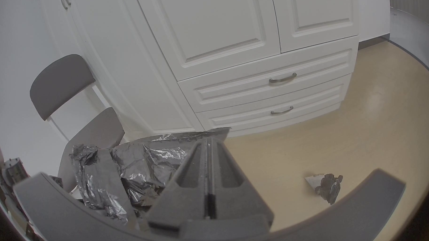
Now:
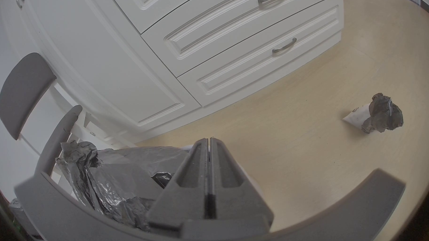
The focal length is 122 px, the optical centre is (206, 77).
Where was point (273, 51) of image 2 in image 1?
[271, 113]
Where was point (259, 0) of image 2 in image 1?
[270, 80]
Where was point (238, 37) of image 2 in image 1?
[247, 100]
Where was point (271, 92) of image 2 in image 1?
[263, 138]
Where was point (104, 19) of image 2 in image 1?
[150, 61]
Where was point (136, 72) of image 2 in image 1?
[166, 101]
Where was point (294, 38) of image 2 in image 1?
[292, 107]
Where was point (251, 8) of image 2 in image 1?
[263, 84]
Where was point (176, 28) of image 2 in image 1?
[204, 85]
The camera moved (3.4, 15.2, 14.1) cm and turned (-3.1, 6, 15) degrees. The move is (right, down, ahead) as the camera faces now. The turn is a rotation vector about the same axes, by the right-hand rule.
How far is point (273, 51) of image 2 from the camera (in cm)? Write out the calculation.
Same point in image 1: (271, 113)
Lens distortion: too large to triangulate
Estimated depth ≈ 40.0 cm
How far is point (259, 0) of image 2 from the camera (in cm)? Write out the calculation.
Same point in image 1: (270, 80)
Lens distortion: too large to triangulate
Estimated depth ≈ 29.7 cm
